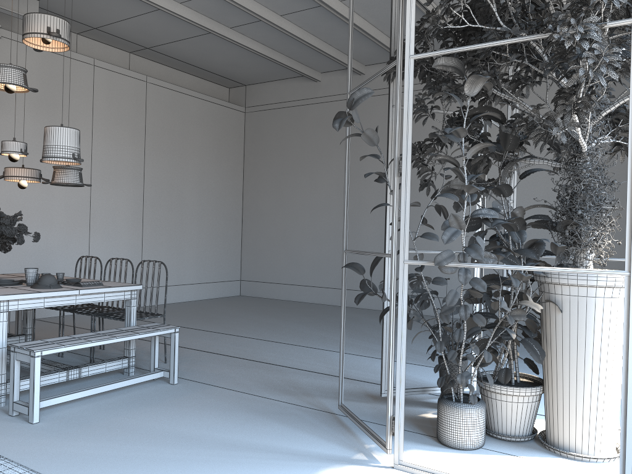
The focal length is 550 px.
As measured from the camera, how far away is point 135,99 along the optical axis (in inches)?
353

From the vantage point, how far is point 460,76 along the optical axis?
142 inches

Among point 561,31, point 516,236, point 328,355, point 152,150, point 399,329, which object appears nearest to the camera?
point 561,31

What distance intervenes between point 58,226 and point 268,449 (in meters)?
5.96

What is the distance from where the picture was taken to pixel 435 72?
379cm

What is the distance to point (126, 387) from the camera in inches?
174

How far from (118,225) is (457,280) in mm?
5502

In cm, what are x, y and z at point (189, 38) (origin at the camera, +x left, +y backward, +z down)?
(199, -863, -313)

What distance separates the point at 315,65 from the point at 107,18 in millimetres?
3547

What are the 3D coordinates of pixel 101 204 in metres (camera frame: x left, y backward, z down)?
(3.32, -8.48, -0.50)

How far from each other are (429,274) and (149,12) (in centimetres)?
581

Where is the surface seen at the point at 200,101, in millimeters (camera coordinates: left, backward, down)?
(2155, -10193, -2523)

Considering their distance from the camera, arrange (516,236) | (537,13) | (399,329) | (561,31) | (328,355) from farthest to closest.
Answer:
1. (328,355)
2. (537,13)
3. (516,236)
4. (399,329)
5. (561,31)

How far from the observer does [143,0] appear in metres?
6.91

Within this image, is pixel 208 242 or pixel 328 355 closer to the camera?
pixel 328 355

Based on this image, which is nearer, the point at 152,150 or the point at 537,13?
the point at 537,13

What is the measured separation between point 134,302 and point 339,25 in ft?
17.0

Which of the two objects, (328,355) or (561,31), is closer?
(561,31)

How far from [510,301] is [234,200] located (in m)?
8.14

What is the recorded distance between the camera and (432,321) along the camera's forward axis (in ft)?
27.5

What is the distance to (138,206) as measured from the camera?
9.07 meters

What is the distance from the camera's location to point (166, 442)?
3287 mm

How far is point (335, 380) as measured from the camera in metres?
4.80
